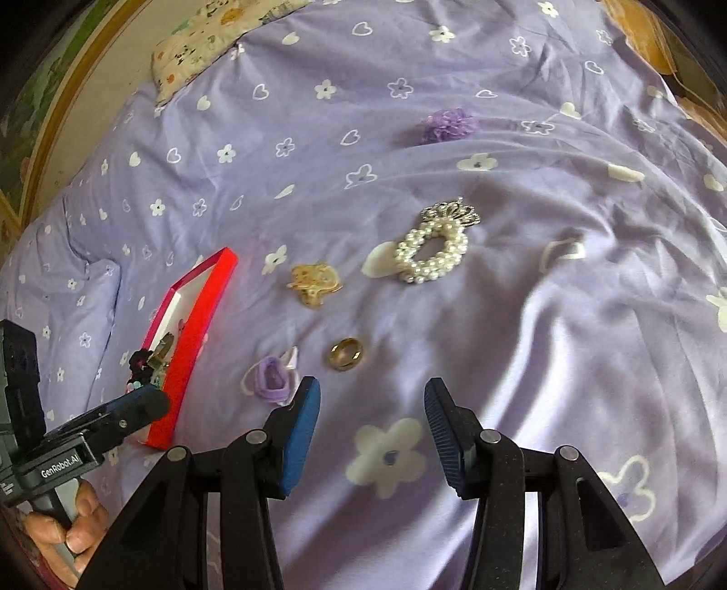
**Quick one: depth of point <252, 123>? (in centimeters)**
44.6

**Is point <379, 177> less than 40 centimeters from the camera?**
yes

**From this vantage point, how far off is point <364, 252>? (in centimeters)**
24.1

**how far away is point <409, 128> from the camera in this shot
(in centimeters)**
34.8

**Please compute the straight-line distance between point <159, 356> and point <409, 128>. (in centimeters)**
50.7

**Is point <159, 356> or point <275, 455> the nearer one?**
point <275, 455>

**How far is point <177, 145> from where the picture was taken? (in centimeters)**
43.4

